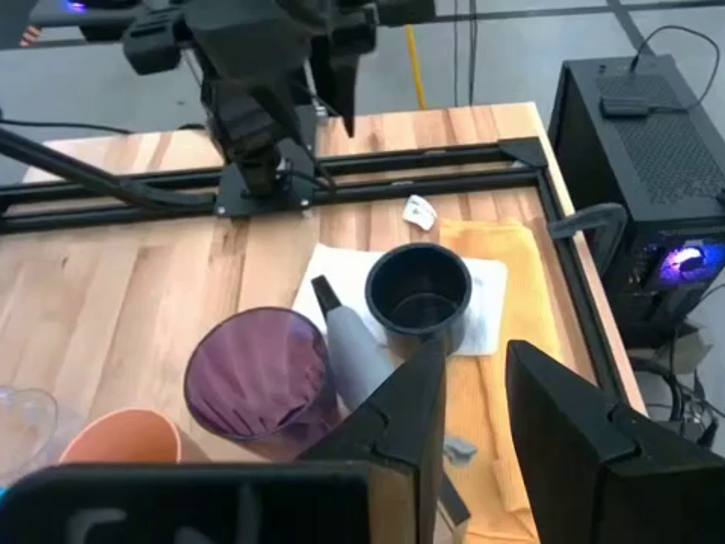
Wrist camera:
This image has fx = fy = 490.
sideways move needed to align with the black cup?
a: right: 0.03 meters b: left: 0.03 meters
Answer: b
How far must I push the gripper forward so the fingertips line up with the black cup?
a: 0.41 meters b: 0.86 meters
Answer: a
